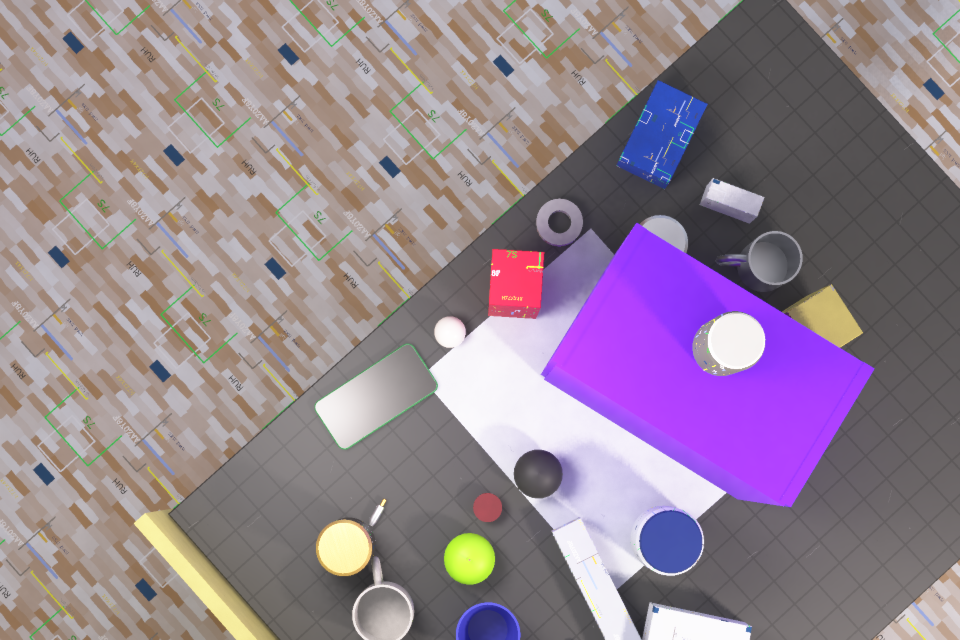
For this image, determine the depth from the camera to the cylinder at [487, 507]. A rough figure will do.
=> 9 ft
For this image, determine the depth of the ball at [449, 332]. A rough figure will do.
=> 9 ft
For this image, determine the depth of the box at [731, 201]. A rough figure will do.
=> 9 ft
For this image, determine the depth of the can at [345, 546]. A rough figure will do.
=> 9 ft
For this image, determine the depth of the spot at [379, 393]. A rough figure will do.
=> 9 ft
